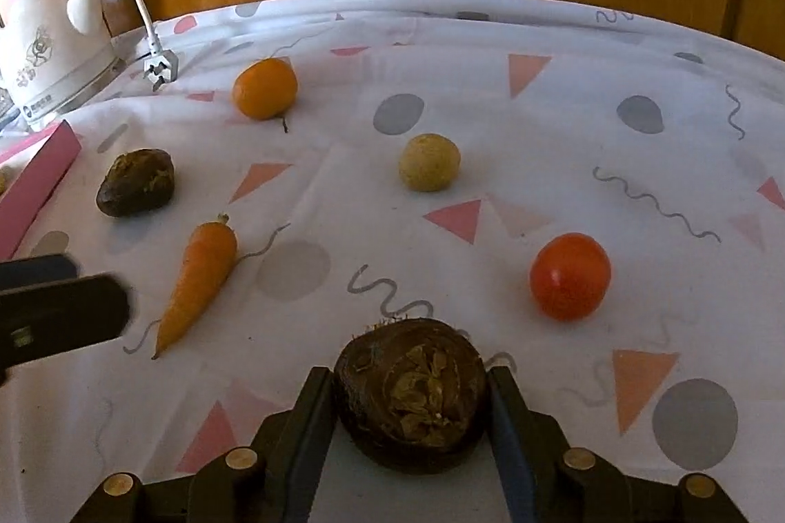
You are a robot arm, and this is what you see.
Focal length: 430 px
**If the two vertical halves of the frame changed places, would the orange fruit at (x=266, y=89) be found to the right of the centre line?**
yes

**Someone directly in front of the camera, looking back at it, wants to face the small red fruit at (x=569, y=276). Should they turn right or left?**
left

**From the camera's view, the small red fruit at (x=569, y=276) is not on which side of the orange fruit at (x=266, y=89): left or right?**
left

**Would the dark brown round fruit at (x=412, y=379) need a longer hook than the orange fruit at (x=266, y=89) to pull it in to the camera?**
no

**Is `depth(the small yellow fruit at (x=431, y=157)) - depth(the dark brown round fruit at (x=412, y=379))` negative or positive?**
positive

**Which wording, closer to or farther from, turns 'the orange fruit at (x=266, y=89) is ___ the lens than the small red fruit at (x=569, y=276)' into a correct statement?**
farther from

